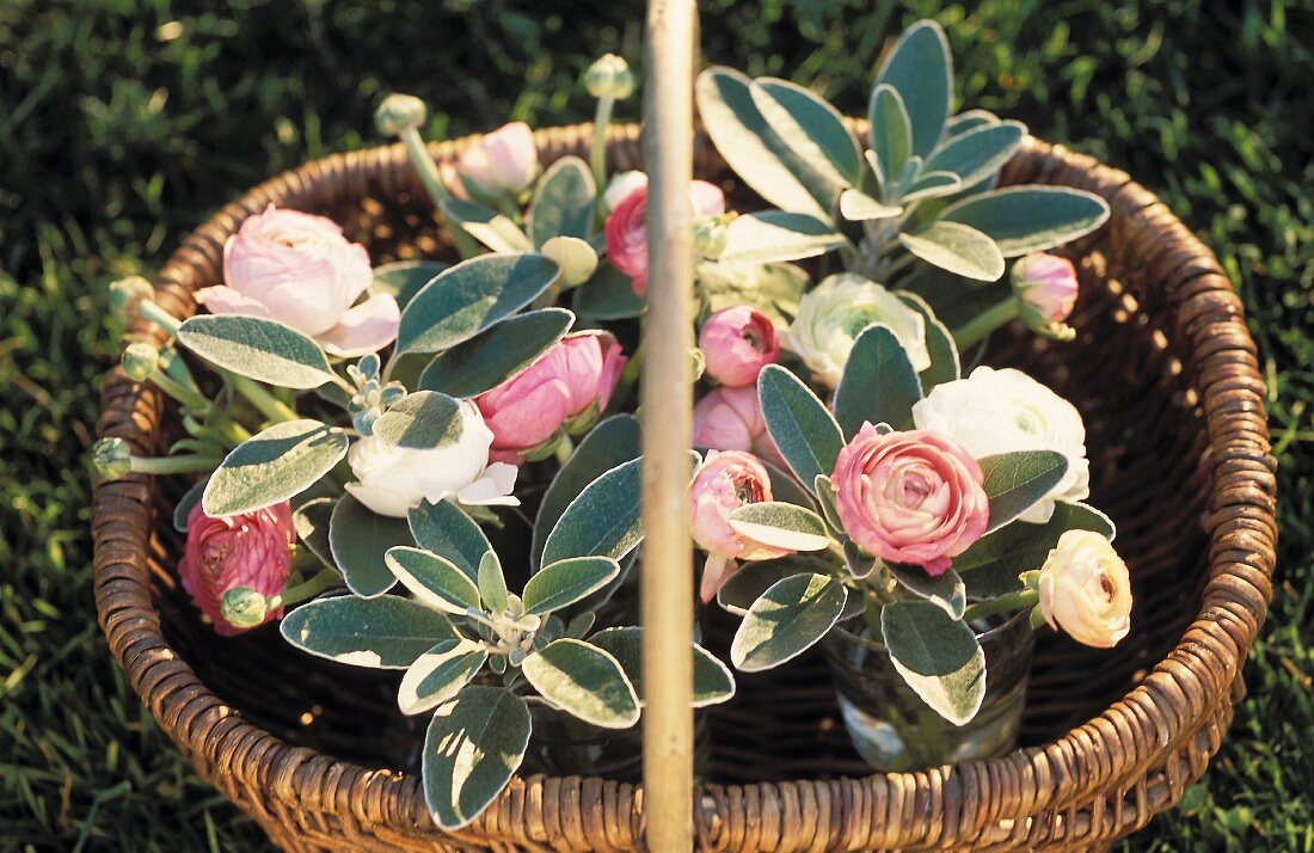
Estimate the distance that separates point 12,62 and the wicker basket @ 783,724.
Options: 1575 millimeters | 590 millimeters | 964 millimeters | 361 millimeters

590 millimeters

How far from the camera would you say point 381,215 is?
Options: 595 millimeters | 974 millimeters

974 millimeters

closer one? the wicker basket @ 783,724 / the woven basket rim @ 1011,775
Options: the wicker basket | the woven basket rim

the woven basket rim

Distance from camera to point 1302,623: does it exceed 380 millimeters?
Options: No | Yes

Yes

